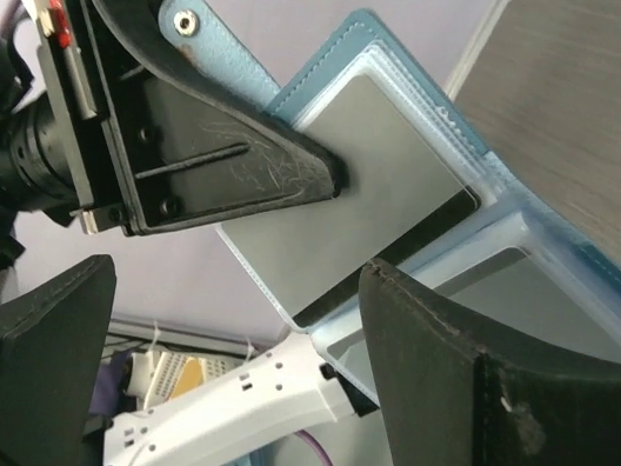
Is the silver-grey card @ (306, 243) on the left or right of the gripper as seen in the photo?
Right.
